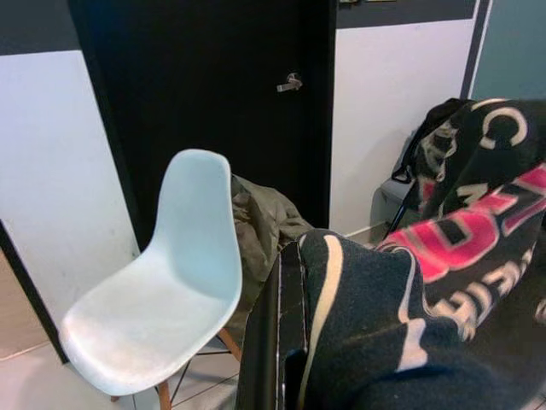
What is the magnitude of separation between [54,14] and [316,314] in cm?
97.6

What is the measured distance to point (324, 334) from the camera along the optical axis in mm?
69

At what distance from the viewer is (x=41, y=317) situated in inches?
41.64

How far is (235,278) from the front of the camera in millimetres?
882

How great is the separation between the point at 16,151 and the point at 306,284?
1.06 meters

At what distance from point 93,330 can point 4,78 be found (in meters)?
0.64

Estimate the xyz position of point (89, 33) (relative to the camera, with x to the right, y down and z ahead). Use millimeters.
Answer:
(-466, -424, 859)

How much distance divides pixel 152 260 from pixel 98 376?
0.34 meters

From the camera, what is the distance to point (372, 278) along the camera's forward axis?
7.6 cm

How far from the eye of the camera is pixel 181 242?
1003 millimetres

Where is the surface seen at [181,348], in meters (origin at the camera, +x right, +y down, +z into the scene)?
(-0.219, 0.335, 0.797)

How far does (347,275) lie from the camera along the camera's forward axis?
77 mm

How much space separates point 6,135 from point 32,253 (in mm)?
339

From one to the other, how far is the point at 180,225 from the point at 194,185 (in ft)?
0.43

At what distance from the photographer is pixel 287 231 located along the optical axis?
3.775 feet

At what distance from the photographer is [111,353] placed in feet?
2.61

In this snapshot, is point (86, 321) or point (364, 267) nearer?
point (364, 267)

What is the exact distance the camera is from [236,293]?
872mm

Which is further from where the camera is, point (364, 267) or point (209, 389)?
point (209, 389)

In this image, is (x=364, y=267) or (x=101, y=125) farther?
(x=101, y=125)

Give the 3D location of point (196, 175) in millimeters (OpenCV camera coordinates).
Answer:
(-218, -77, 956)
